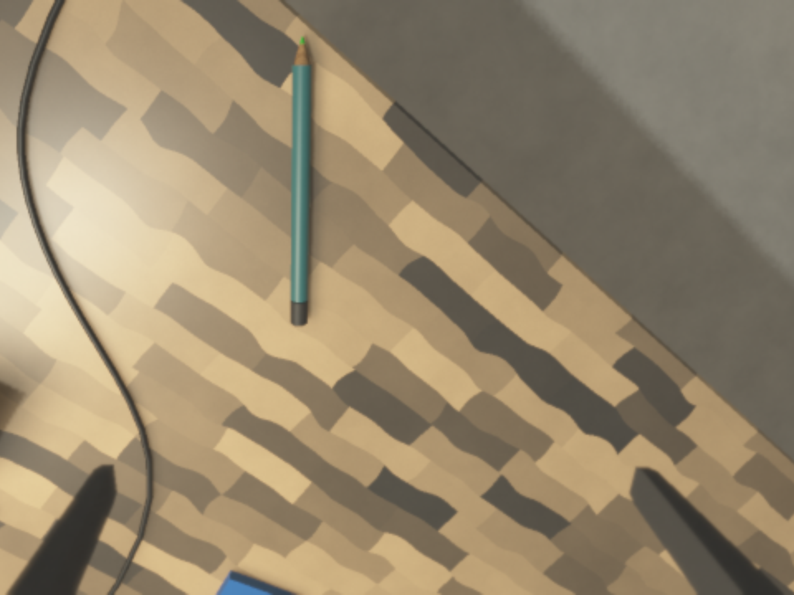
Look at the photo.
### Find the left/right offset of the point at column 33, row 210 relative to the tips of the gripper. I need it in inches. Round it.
6 in to the left

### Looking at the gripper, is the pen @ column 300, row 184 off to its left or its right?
left

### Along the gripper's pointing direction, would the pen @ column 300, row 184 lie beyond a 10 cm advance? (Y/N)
Y

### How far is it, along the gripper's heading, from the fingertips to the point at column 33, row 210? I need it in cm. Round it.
about 23 cm

